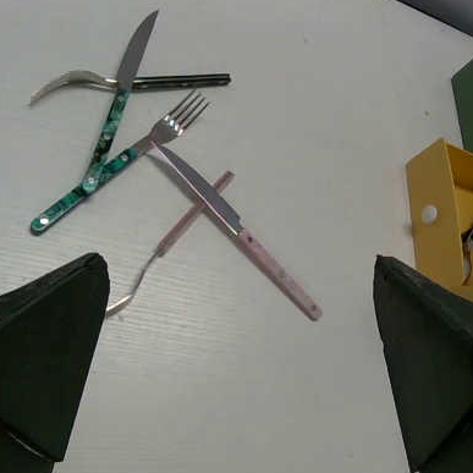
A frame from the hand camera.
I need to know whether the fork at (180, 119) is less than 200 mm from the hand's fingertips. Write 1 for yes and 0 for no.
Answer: 0
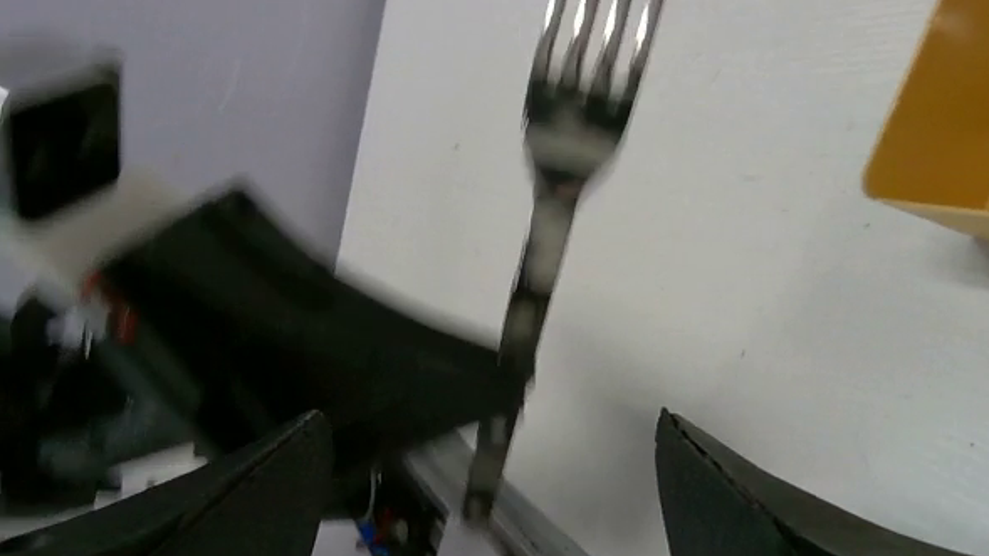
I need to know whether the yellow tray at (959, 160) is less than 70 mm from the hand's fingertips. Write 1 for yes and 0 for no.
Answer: 0
